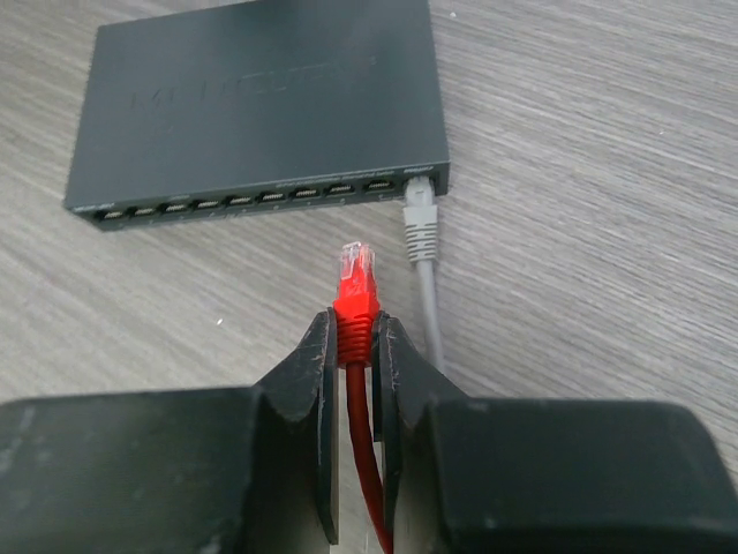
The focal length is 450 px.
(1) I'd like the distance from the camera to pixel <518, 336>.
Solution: About 169 millimeters
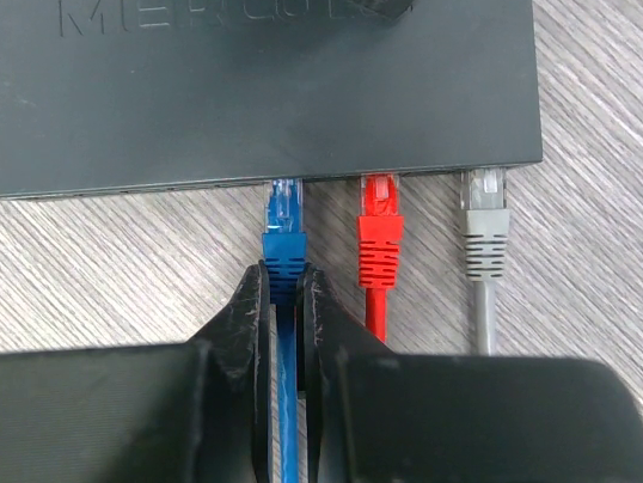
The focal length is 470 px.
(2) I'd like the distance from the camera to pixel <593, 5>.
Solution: About 156 millimeters
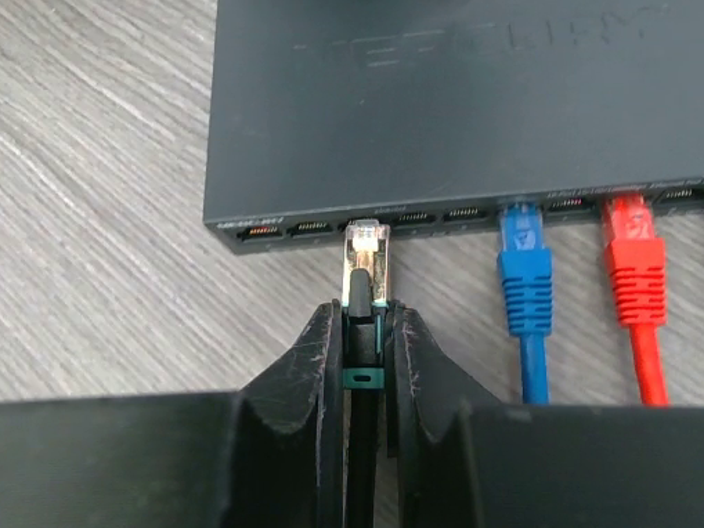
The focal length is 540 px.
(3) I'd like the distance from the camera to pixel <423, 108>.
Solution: About 147 millimeters
